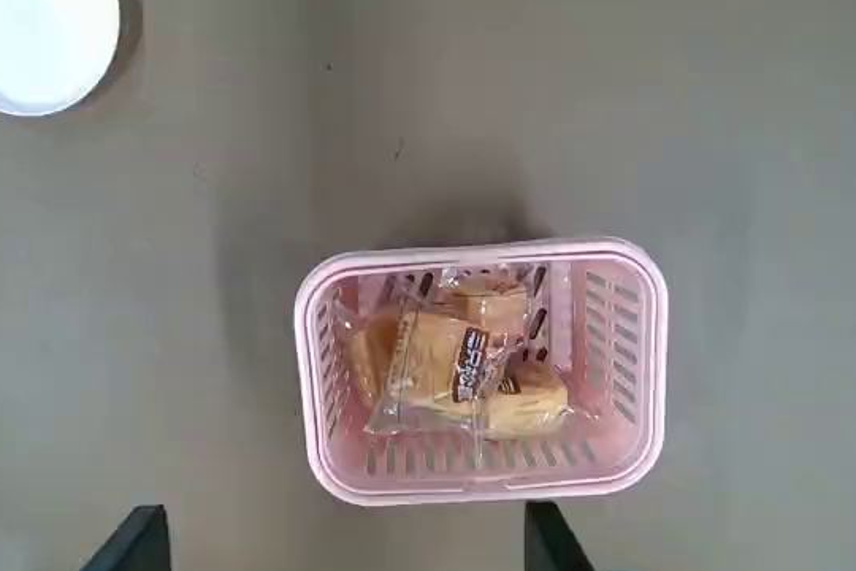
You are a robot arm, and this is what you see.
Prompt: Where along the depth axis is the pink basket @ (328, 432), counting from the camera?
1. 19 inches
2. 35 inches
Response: 1

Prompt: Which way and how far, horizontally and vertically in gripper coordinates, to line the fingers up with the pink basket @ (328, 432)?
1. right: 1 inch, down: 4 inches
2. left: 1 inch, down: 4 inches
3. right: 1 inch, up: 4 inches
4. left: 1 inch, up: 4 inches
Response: 2

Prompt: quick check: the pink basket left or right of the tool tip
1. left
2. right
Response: 1

